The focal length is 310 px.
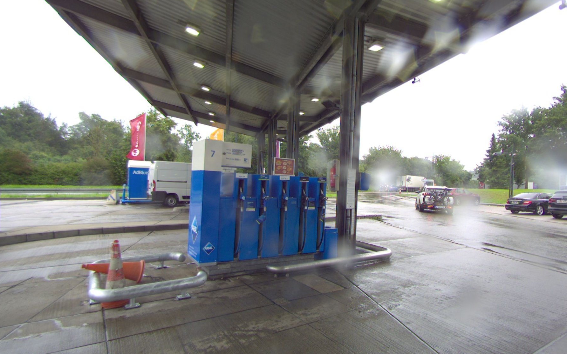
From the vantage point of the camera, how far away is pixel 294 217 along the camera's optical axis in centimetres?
544

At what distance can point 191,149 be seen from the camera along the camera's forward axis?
500 centimetres

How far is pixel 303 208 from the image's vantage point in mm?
5486

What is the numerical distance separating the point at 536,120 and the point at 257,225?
52.6 metres

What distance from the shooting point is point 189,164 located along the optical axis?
495cm

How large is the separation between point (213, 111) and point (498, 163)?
4403 centimetres

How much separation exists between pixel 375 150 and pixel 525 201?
193 feet

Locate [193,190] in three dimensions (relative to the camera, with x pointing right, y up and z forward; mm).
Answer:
(-1374, -208, 4834)

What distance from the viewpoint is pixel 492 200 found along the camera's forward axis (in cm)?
3095

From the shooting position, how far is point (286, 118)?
39.6 ft

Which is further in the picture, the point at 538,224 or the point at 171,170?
the point at 171,170

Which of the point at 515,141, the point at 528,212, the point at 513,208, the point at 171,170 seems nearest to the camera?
the point at 171,170

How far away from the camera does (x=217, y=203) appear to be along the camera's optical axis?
4.74 metres

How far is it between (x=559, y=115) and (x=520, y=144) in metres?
6.04

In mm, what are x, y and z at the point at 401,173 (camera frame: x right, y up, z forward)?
(29531, 841, 77514)

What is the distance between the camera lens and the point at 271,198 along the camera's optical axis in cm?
523

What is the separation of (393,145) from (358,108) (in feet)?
251

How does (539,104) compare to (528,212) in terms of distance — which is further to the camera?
(539,104)

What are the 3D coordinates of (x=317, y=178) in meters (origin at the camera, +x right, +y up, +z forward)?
(0.61, -0.02, 5.64)

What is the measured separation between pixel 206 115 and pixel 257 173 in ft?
58.1

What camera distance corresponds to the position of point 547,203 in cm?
1716

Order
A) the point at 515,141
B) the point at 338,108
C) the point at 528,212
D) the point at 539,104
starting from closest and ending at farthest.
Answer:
the point at 338,108 < the point at 528,212 < the point at 539,104 < the point at 515,141

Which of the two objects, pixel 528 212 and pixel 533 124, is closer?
pixel 528 212
